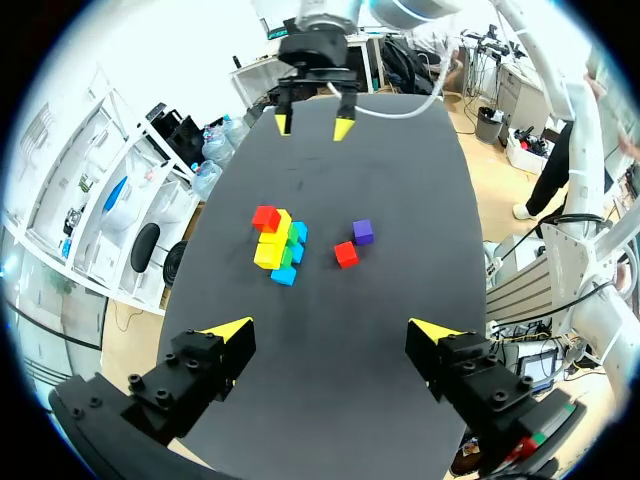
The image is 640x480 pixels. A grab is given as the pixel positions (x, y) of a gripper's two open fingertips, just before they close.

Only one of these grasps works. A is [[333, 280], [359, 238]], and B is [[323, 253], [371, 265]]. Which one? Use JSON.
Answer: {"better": "B", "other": "blocked"}

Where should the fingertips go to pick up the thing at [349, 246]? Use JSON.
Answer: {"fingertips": [[332, 262], [361, 252]]}

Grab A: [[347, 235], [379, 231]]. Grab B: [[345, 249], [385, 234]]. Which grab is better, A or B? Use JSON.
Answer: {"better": "A", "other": "blocked"}

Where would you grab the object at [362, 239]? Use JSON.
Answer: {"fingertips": [[349, 238], [377, 232]]}

